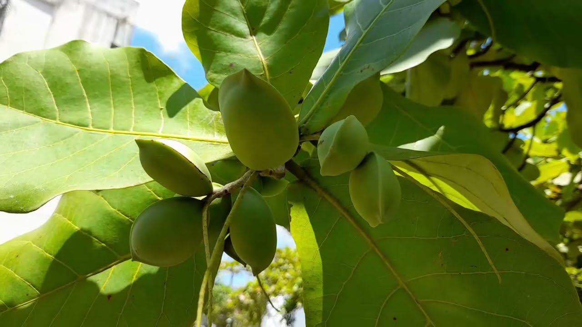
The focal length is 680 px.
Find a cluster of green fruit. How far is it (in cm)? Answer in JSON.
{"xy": [255, 151], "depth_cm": 36.1}
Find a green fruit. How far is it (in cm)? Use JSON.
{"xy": [258, 121], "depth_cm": 35.2}
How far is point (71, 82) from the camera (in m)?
0.47
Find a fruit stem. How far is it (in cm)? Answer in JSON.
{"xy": [220, 239], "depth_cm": 35.7}
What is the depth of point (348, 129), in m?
0.36
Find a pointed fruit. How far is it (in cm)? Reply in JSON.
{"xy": [342, 146], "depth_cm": 35.4}
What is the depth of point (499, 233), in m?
0.44
